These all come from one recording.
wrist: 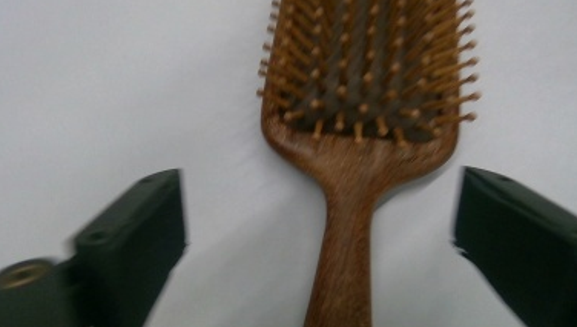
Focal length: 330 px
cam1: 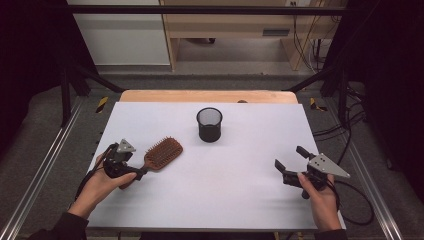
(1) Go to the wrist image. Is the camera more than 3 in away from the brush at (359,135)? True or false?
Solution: True.
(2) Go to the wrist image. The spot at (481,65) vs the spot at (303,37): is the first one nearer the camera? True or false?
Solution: False.
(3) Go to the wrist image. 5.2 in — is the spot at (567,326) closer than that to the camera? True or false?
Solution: True.
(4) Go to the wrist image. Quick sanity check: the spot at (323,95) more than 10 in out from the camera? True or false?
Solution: False.
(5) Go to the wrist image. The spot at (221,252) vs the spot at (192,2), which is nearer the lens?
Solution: The spot at (221,252).
